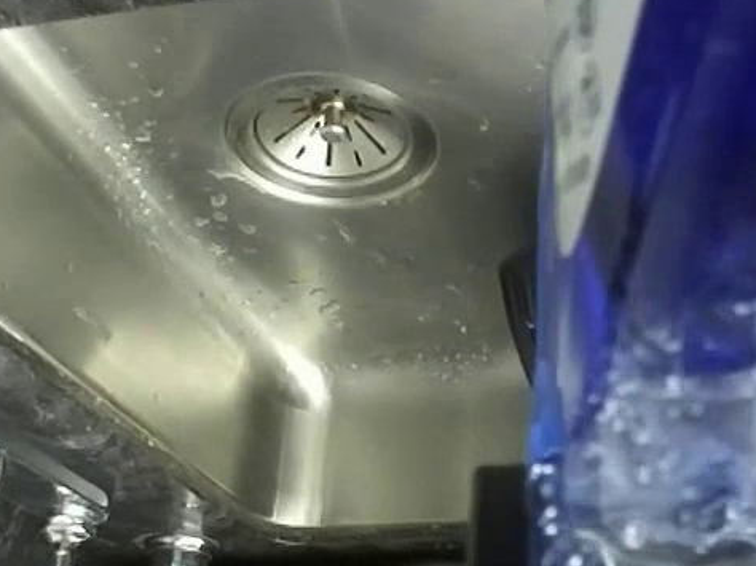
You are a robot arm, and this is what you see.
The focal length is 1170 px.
- the round drain at (330,137) width, estimated: 109 mm
- distance camera to the round drain at (330,137): 639 mm
